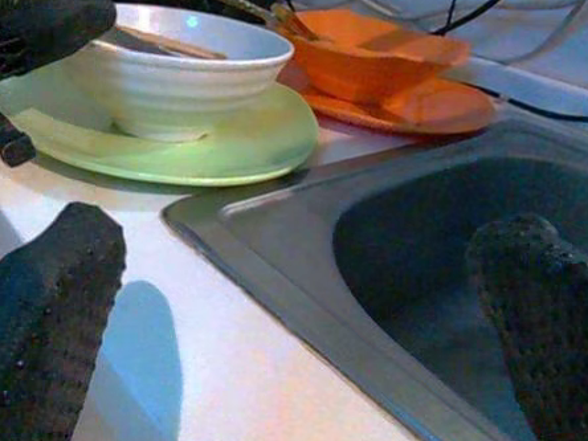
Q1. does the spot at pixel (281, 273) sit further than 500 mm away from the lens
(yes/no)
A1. no

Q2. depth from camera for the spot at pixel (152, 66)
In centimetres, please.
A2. 26.6 cm

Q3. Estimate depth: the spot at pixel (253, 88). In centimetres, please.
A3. 30.6 cm

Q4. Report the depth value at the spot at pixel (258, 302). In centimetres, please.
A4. 22.4 cm

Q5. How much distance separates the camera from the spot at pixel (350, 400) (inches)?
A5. 7.3 in

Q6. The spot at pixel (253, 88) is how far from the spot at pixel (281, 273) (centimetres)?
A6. 12.0 cm

